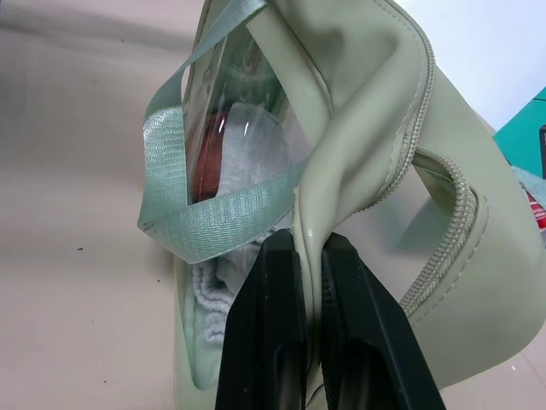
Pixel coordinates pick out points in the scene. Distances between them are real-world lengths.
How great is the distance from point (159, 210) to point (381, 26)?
0.111 m

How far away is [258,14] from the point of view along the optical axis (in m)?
0.148

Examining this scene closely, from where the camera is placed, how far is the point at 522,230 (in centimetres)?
8.6

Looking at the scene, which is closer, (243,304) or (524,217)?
(243,304)

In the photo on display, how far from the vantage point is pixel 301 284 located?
69 millimetres

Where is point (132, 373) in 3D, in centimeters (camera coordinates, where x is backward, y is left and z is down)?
(-16.7, 6.7, 8.4)

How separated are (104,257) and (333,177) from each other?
16.8 centimetres

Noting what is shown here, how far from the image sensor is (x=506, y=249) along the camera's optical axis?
0.084 metres

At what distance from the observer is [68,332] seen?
0.168 m

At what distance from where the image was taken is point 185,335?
0.176m

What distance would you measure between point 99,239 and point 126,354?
7.2 cm

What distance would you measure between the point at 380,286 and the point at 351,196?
0.028 metres

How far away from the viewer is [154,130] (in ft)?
0.541

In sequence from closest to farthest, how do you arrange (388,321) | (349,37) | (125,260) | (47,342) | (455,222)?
(388,321) < (455,222) < (349,37) < (47,342) < (125,260)

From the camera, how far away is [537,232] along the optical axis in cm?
9.0

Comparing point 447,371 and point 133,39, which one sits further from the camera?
point 133,39

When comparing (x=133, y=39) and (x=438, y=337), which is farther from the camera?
(x=133, y=39)

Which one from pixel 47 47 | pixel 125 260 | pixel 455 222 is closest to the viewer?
pixel 455 222

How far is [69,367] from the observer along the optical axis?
0.159 meters

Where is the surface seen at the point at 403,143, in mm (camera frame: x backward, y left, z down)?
(-92, -37, -17)

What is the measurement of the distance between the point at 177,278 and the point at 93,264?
48 millimetres

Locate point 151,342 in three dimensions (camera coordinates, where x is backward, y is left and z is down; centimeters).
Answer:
(-17.9, 6.2, 7.4)

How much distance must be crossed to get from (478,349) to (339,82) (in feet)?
0.302
